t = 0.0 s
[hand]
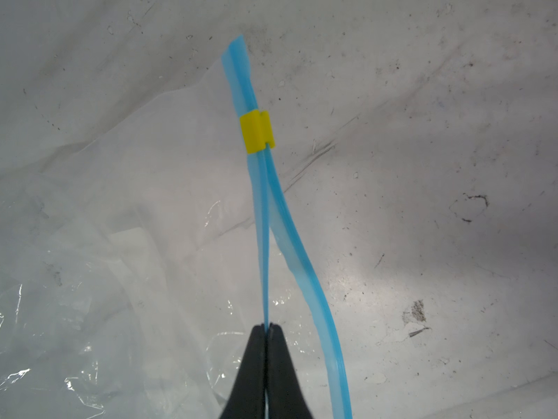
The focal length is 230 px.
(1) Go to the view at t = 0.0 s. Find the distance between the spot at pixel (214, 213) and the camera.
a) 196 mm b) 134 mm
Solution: a
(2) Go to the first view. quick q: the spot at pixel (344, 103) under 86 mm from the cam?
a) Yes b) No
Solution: b
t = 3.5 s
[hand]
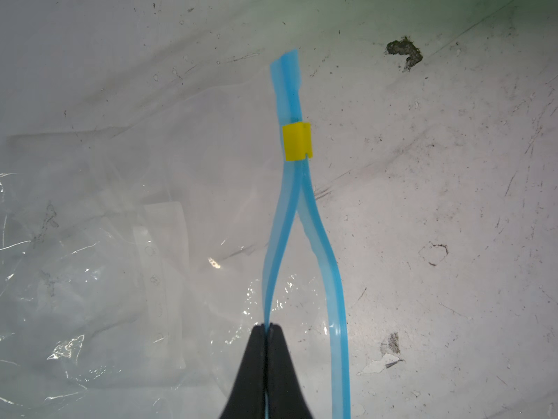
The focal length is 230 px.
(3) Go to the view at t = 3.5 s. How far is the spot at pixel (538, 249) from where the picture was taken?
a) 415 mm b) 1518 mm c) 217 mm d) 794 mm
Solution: c
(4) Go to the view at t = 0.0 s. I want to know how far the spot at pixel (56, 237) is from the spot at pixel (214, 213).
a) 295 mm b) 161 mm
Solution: b
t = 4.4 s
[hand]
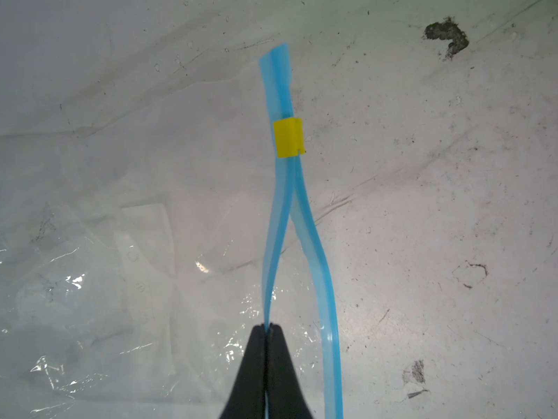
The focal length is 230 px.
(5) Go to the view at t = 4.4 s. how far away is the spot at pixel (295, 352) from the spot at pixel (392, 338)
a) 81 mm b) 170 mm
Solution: a
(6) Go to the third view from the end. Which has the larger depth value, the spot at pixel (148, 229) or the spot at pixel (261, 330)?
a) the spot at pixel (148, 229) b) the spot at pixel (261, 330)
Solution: a
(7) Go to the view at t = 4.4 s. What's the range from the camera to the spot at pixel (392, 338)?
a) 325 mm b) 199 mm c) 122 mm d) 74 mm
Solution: b
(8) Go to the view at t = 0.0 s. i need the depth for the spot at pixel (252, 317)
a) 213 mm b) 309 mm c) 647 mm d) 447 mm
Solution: a
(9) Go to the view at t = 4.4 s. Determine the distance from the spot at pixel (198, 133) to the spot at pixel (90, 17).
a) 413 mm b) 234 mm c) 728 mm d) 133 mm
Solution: d
